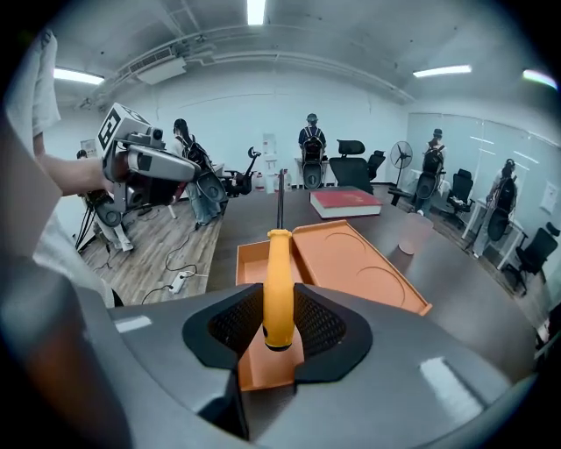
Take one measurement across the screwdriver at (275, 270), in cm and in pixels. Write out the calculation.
Real span ≈ 2.1 cm
Edges: (266, 270), (291, 270)
Span in the image = 291 - 266 = 25 px
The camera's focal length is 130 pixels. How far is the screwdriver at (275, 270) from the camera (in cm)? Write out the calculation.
Depth = focal length · real span / span in the image = 130 · 2.1 / 25 = 10.9 cm
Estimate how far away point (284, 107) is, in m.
2.248
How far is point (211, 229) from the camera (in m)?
1.800
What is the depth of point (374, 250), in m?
0.218
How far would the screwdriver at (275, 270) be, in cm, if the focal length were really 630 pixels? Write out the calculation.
Depth = focal length · real span / span in the image = 630 · 2.1 / 25 = 52.9 cm
